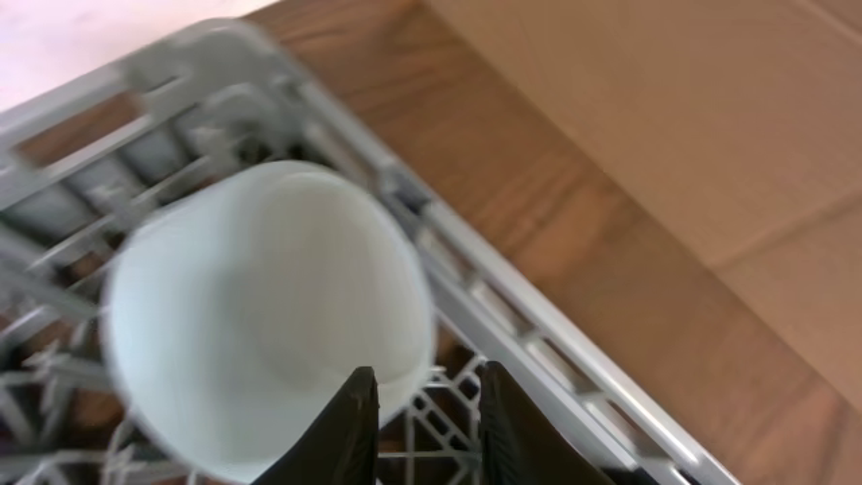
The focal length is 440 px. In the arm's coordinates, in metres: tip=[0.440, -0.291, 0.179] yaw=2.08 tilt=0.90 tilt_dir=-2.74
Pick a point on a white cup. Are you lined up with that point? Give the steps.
White cup: pixel (263, 303)
Spot straight below the gripper: (388, 437)
Error right in the image ≈ -0.052 m
Error up in the image ≈ 0.037 m
Image right, in the arm's axes = (cos(yaw), sin(yaw)) = (cos(2.08), sin(2.08)) = (-0.487, 0.873)
Image up, in the arm's axes = (-sin(yaw), cos(yaw)) = (-0.873, -0.487)
Move = error right · image right + error up · image up = -0.052 · (-0.487, 0.873) + 0.037 · (-0.873, -0.487) = (-0.007, -0.063) m
Goal = tip + move = (0.440, -0.291) + (-0.007, -0.063) = (0.433, -0.354) m
Distance to move = √((-0.007)² + (-0.063)²) = 0.063 m
Lined up (within 0.02 m)? 0.063 ≥ 0.02, so no
